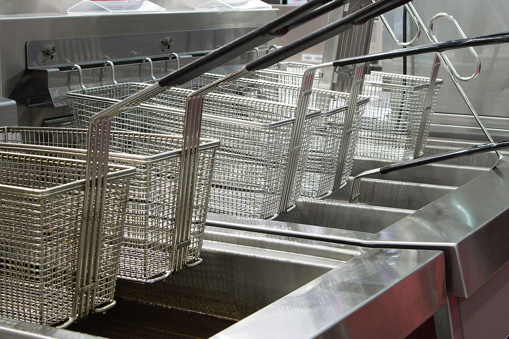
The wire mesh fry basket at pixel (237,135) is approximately 0.15m in width.
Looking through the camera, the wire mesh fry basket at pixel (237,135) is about 1.23m away.
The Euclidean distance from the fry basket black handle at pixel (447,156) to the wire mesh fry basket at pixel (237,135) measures 0.30m.
